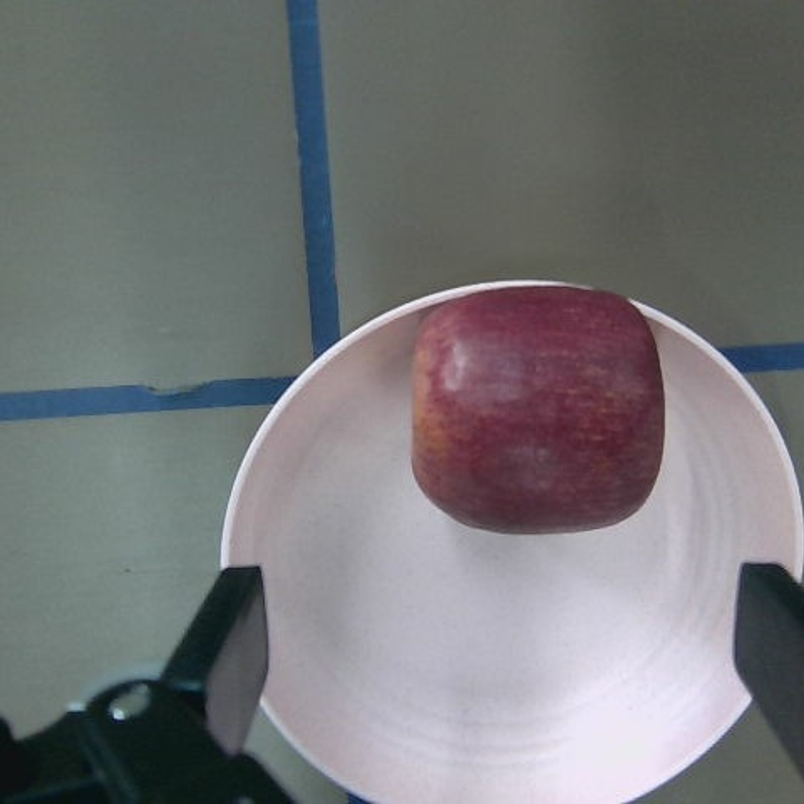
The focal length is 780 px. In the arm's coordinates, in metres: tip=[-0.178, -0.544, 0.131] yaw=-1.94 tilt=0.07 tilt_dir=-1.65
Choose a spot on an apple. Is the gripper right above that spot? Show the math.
Apple: pixel (538, 381)
Spot straight below the gripper: (475, 503)
Offset right in the picture ~ 0.017 m
Offset up in the picture ~ 0.034 m
Picture right, in the arm's axes = (cos(yaw), sin(yaw)) = (cos(-1.94), sin(-1.94)) = (-0.361, -0.933)
Picture up, in the arm's axes = (-sin(yaw), cos(yaw)) = (0.933, -0.361)
Move = offset right * picture right + offset up * picture up = 0.017 * (-0.361, -0.933) + 0.034 * (0.933, -0.361) = (0.026, -0.028) m
New position = tip + move = (-0.178, -0.544) + (0.026, -0.028) = (-0.152, -0.572) m
Length of the move = sqrt(0.026**2 + (-0.028)**2) = 0.038 m
Lined up (within 0.02 m)? 0.038 >= 0.02, so no
